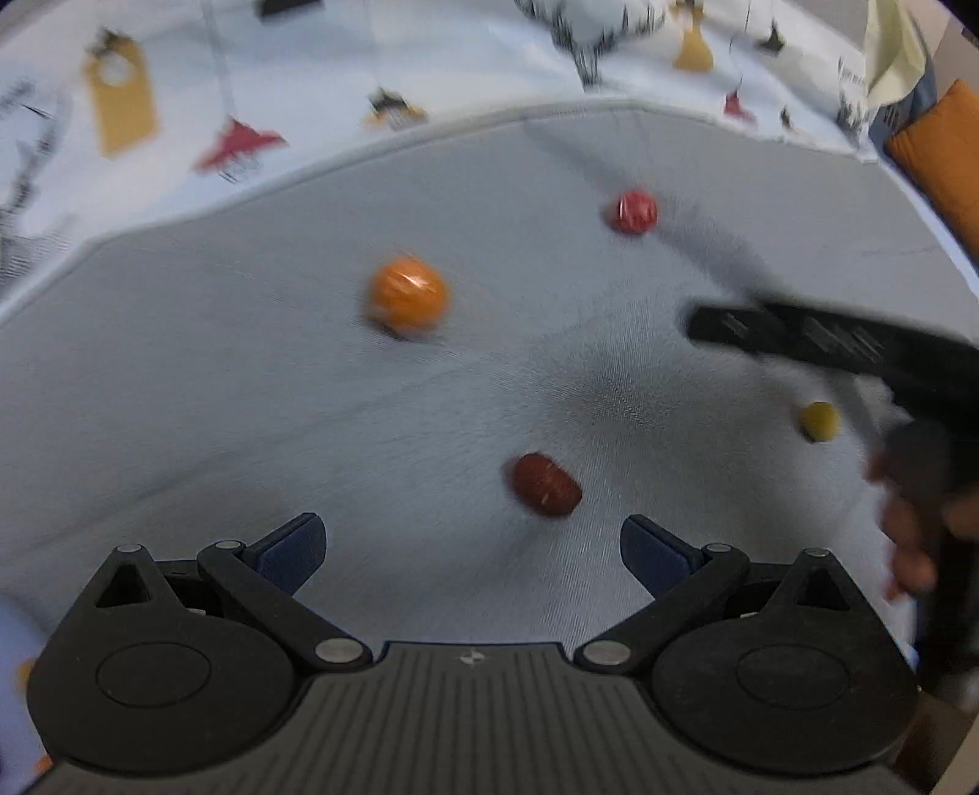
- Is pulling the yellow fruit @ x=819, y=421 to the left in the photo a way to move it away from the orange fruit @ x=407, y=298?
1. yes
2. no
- 2.
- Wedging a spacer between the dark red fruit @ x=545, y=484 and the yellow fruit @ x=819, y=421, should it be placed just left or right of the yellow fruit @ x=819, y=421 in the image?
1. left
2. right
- 1.
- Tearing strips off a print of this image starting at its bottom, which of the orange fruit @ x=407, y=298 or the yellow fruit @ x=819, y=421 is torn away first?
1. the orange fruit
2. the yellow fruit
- 2.
